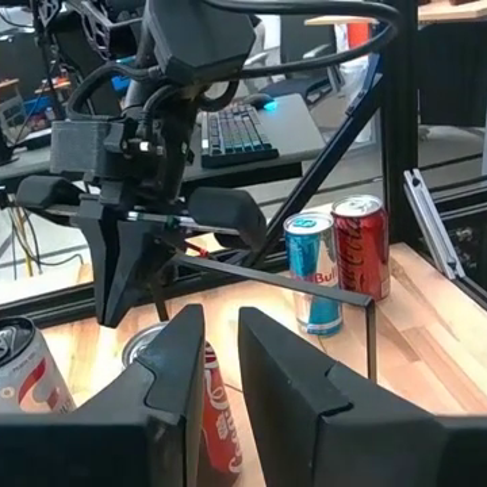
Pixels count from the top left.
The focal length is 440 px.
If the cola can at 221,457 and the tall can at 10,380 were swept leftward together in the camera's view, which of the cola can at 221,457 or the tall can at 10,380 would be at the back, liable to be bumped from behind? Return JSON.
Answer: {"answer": "the cola can"}
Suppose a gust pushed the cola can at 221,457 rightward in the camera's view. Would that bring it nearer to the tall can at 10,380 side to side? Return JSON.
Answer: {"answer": "no"}
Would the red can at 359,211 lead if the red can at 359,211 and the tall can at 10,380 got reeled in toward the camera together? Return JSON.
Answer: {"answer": "no"}
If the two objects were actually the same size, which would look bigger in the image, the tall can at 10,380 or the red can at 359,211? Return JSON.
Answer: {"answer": "the tall can"}
